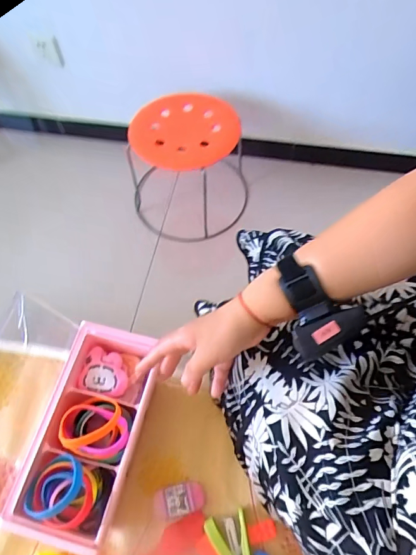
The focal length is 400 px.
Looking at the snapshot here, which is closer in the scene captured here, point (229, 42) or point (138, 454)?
point (138, 454)

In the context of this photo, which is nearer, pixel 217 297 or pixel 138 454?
pixel 138 454

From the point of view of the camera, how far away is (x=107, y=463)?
447 millimetres

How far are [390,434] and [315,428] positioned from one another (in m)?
0.068

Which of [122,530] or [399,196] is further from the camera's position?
[122,530]

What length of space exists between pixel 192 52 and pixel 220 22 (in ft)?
0.563

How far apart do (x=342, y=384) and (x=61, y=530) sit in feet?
1.078

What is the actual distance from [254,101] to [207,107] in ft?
0.416

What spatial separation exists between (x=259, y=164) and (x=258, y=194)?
0.092 m

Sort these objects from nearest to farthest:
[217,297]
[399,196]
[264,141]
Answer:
[399,196] < [264,141] < [217,297]

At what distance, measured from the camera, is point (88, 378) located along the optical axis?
0.486m

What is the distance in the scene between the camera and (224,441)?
494 mm

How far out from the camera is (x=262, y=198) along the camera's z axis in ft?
4.144

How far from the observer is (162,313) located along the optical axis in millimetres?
1299

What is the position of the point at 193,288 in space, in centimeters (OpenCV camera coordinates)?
(-4.8, 3.6, 127.6)

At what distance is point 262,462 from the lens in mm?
428

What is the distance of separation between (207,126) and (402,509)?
0.870m

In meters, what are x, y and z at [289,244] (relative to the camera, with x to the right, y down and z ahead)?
(0.113, -0.046, 0.551)

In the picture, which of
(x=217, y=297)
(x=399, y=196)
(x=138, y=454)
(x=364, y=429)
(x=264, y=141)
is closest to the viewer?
(x=399, y=196)

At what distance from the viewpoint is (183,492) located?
0.471 meters

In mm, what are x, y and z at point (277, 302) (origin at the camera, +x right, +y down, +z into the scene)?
(68, 25, 390)

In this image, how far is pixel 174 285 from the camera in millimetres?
1261

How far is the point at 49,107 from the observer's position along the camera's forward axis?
1.226 m
